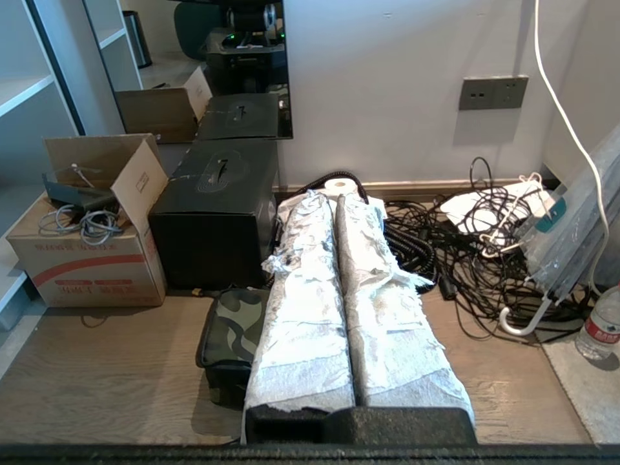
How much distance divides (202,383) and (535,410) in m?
0.67

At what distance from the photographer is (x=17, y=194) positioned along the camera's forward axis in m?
1.25

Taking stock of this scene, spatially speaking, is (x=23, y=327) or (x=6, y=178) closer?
(x=23, y=327)

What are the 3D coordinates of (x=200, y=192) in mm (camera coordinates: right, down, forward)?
(-265, -94, 993)

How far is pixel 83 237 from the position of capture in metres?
0.89

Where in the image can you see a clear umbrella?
(611, 200)

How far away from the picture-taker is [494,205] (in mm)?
1214

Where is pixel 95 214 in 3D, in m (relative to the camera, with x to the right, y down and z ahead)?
(-0.477, -0.040, 0.907)

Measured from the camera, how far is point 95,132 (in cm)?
123.0

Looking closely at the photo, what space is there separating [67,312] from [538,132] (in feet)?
4.58

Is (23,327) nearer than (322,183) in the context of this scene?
Yes

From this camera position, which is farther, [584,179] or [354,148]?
[354,148]

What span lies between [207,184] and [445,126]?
0.71 meters

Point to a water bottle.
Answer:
[608,317]

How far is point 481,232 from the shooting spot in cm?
113.3

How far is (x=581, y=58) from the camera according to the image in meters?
1.07

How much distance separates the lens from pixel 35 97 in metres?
1.14

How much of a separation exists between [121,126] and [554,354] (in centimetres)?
126.4

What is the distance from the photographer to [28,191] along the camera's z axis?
4.141 ft
